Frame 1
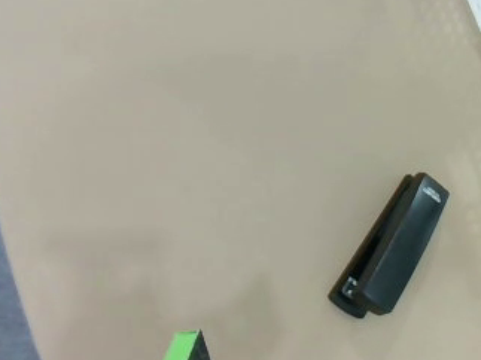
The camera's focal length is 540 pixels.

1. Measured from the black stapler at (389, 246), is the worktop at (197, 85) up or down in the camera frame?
Up.
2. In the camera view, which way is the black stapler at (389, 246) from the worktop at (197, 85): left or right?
Right.
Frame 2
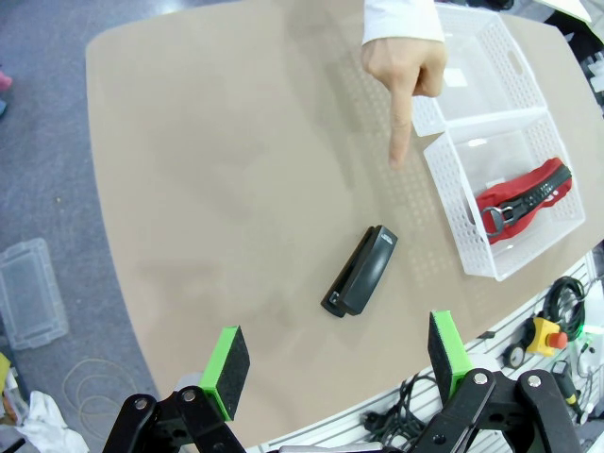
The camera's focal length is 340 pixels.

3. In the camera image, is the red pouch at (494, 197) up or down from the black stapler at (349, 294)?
Up.
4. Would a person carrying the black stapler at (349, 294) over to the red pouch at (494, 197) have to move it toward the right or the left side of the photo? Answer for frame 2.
Right.
